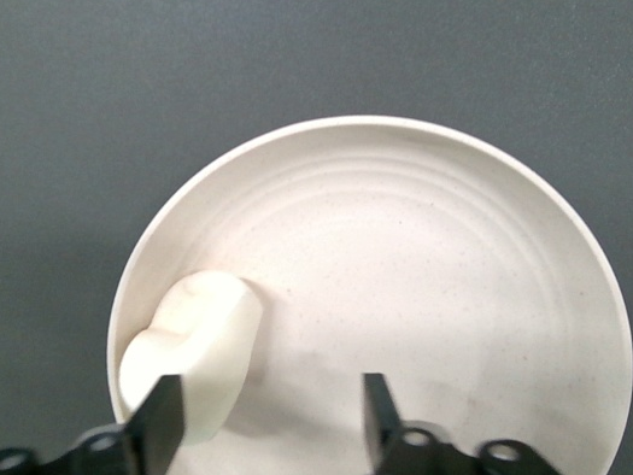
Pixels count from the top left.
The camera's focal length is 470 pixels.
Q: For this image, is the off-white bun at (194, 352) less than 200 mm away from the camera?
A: Yes
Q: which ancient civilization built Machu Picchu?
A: Machu Picchu was built by the Inca in the 15th century.
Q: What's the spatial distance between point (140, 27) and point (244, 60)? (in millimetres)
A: About 45 mm
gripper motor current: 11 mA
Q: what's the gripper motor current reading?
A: The gripper motor current is 11 mA.
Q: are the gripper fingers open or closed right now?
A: Open, spread apart.
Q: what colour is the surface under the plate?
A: It's a dark grey.
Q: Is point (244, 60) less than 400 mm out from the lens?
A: Yes
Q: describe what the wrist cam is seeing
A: A round, pale plate with a raised rim sits on a plain tabletop. A smooth, rounded lump, possibly a bun, lies near the plate's left edge. Two black gripper fingers reach in from the bottom of the frame.
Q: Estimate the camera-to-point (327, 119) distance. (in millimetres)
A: About 169 mm
